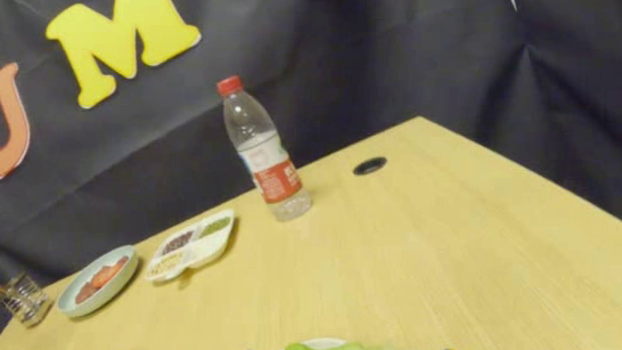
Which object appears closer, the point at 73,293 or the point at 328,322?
the point at 328,322

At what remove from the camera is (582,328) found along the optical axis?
0.153 m

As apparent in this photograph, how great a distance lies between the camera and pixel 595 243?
0.210 meters

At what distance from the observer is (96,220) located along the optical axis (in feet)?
2.773

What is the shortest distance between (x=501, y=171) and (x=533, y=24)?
0.564 metres

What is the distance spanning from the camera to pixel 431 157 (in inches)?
19.96

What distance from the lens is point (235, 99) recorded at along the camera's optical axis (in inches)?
18.74

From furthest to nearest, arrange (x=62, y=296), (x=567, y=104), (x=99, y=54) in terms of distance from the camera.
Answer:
(x=99, y=54)
(x=567, y=104)
(x=62, y=296)

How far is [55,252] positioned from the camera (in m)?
0.841

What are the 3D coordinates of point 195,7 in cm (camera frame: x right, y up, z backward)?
(-28.7, 45.4, -75.5)

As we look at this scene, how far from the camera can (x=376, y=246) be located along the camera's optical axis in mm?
355

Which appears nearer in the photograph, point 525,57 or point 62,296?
point 62,296

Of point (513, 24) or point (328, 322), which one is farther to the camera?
point (513, 24)

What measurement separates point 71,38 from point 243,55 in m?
0.492

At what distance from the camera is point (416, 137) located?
0.616 metres

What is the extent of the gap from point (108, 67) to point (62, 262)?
0.625 meters

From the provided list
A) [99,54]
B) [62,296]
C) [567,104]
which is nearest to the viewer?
[62,296]

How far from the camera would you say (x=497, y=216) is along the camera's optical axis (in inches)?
12.15

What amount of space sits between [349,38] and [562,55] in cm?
49.1

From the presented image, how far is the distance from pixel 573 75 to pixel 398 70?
41.5 cm

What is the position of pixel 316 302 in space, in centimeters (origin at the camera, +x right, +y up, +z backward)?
(0.2, -13.0, -31.0)

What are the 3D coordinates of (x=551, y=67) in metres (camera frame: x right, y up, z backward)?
(0.542, 0.296, -0.678)

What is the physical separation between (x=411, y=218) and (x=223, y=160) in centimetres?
58.3
